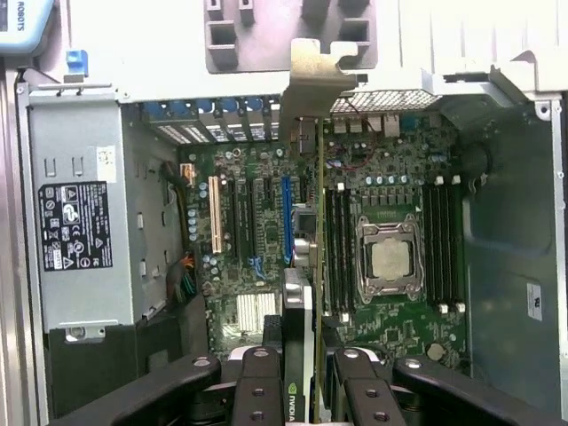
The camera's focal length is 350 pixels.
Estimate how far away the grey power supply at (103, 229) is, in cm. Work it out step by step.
True size ~ 17.3 cm
Edges: (94, 88), (110, 325)
Apparent size = sqrt((110 - 94)**2 + (325 - 88)**2) = 238 px
Depth = focal length * true size / apparent size = 350 * 17.3 / 238 = 25.4 cm
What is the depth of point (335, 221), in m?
0.405
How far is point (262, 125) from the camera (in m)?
0.332
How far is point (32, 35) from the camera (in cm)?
39.7
